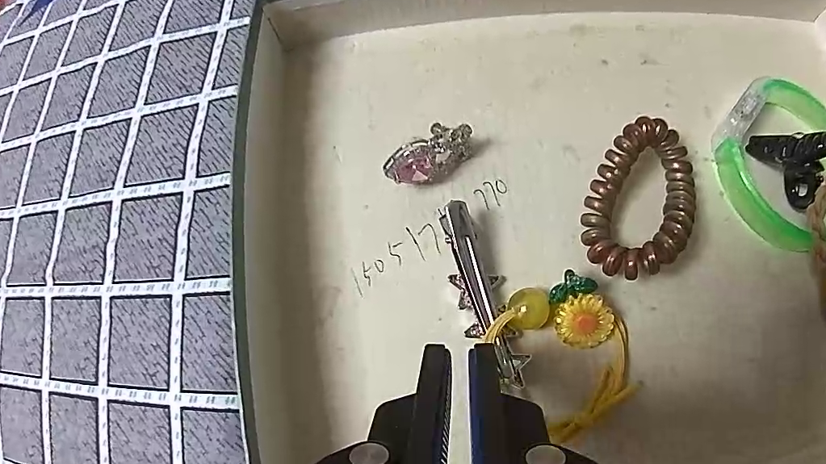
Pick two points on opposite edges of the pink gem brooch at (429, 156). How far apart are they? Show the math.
Real span: about 3.4 cm
Opposite edges: (394, 181), (471, 128)
Span in pixels = sqrt((471 - 394)^2 + (181 - 128)^2) = 93 px
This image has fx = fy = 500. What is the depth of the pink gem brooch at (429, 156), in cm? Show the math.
Depth = focal length * real span / span in pixels = 500 * 3.4 / 93 = 18.3 cm
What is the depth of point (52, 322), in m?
0.165
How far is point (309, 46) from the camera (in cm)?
20.0
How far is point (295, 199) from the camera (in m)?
0.177
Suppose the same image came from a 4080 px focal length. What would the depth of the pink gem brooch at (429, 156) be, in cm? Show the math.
Depth = focal length * real span / span in pixels = 4080 * 3.4 / 93 = 149.2 cm
